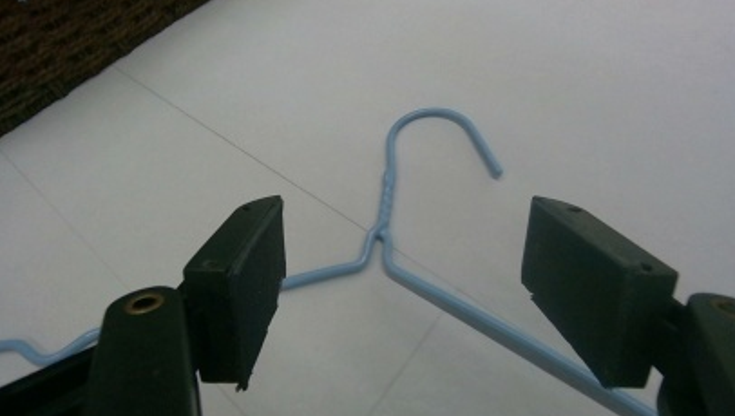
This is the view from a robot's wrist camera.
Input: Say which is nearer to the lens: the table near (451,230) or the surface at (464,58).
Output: table near (451,230)
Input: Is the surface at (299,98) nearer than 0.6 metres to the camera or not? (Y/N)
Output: Y
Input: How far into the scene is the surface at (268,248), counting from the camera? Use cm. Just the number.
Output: 9
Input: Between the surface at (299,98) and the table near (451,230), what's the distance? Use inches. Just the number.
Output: 5
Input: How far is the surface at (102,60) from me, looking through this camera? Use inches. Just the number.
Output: 11
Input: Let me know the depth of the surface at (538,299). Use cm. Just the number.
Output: 10
